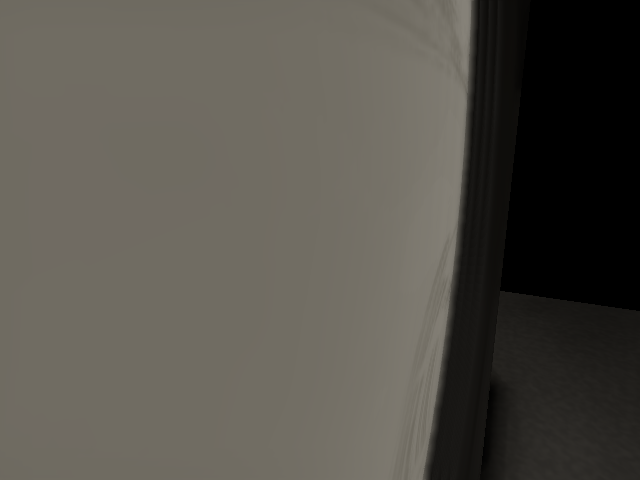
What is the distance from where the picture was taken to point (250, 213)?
245mm

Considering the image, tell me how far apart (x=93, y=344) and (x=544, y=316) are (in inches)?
141.95

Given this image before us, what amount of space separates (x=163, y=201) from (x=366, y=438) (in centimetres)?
50.8

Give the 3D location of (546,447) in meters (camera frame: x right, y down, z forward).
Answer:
(1.281, 1.174, 1.930)

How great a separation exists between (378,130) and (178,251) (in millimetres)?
341

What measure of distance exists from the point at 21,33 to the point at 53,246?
80 millimetres

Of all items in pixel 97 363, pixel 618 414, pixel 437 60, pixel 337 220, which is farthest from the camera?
pixel 618 414

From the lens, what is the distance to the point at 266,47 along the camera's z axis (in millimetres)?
243

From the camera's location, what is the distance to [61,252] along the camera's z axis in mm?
143

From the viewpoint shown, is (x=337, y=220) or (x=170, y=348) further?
(x=337, y=220)

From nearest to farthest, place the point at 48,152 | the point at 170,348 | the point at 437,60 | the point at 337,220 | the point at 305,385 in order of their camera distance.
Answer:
1. the point at 48,152
2. the point at 170,348
3. the point at 305,385
4. the point at 337,220
5. the point at 437,60

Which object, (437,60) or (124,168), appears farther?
(437,60)

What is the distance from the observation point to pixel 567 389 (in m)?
2.281

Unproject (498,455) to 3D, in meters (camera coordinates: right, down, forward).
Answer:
(1.002, 1.209, 1.914)

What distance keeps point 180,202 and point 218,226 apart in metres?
0.033

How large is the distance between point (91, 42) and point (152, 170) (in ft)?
0.190

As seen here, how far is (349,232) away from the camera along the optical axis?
15.82 inches

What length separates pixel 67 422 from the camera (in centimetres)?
15.1

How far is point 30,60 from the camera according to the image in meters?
0.128

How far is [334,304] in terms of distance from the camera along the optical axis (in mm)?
384

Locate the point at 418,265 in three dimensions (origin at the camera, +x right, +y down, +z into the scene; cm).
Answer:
(21.5, 5.6, 74.6)

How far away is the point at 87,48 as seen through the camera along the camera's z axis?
144 millimetres

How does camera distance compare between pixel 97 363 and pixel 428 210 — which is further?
pixel 428 210
